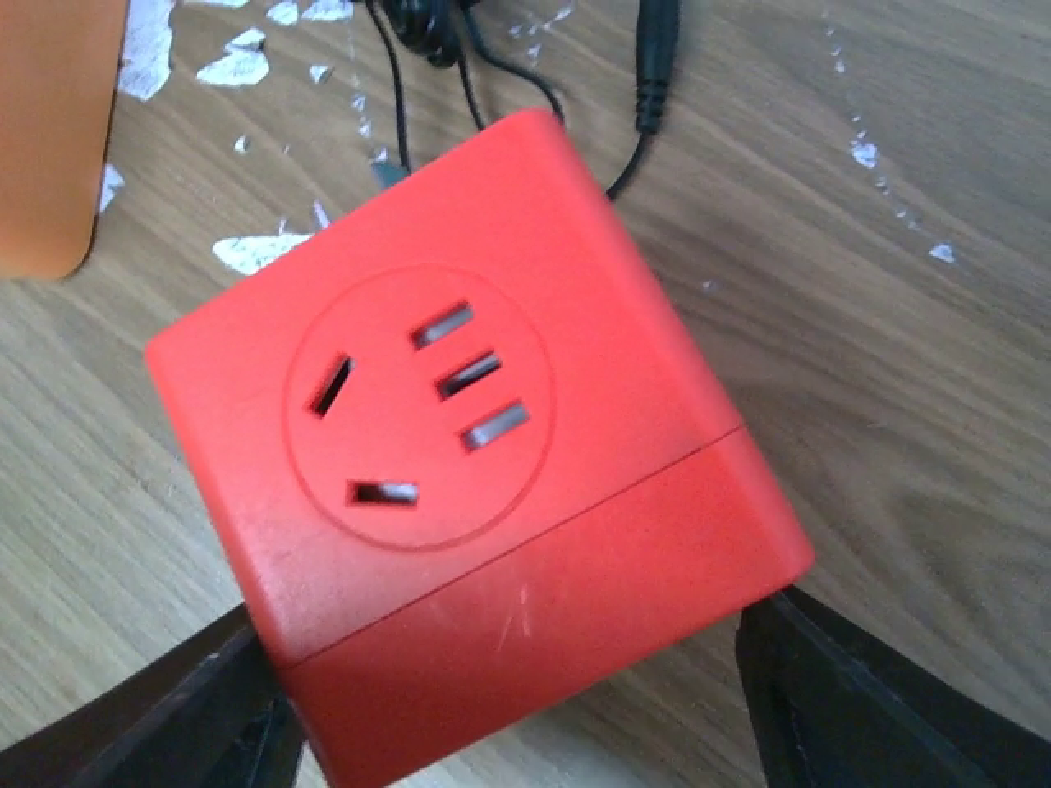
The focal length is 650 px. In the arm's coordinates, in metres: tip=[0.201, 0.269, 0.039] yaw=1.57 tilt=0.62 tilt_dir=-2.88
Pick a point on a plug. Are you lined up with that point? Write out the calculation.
Plug: at (483, 480)
Going straight down, the gripper lands at: (531, 617)
Gap right in the picture ≈ 0.001 m
Gap up in the picture ≈ 0.020 m
Picture right, in the arm's axes = (cos(yaw), sin(yaw)) = (cos(1.57), sin(1.57)) = (0.001, 1.000)
Picture up, in the arm's axes = (-sin(yaw), cos(yaw)) = (-1.000, 0.001)
Move = gap right × picture right + gap up × picture up = 0.001 × (0.001, 1.000) + 0.020 × (-1.000, 0.001) = (-0.020, 0.001) m
Goal = tip + move = (0.201, 0.269) + (-0.020, 0.001) = (0.181, 0.270) m
Length of the move = √((-0.020)² + 0.001²) = 0.02002 m
Lined up (within 0.02 m)? 0.02002 ≥ 0.02, so no
